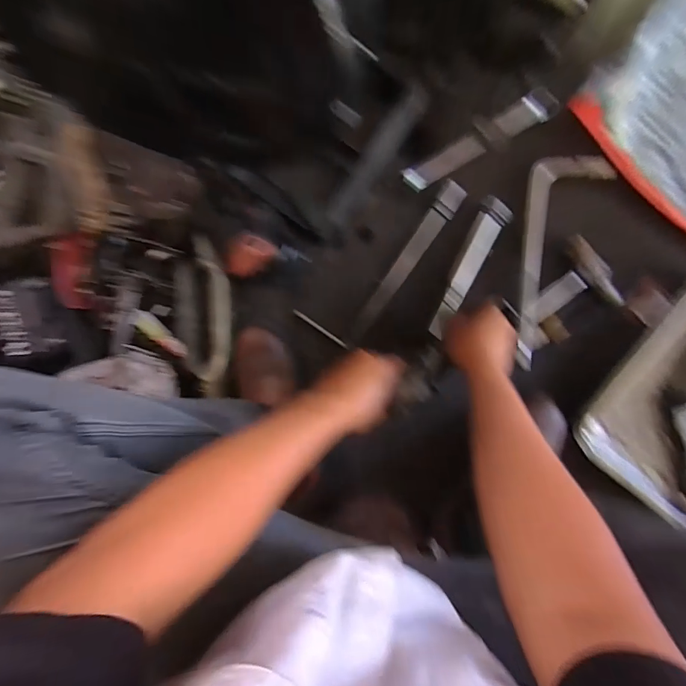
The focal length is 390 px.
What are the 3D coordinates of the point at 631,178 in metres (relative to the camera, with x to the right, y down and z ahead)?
(0.429, -0.245, 0.577)

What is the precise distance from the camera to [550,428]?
58.8 centimetres

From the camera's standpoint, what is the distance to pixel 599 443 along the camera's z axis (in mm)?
593

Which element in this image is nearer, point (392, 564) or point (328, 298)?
point (392, 564)

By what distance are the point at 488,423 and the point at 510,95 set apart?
1.662ft

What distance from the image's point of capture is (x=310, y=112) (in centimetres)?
55.4

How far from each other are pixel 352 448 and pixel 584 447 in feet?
1.132

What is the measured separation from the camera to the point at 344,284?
62.2 cm

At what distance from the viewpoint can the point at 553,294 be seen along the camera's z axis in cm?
58.1

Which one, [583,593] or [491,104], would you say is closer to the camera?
[583,593]

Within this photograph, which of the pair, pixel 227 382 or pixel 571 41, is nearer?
pixel 571 41

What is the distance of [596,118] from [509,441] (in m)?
0.520

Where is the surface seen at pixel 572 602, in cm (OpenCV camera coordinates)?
(15.8, 17.8, 26.7)

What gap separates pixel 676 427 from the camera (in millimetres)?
599

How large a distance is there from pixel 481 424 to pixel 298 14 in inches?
21.70

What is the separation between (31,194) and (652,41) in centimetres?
95.4

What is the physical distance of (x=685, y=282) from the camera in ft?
1.848

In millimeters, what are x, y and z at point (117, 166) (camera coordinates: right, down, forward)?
(-385, -301, 662)

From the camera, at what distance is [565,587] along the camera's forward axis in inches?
10.79

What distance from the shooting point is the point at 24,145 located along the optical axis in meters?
0.613

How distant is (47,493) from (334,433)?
8.83 inches
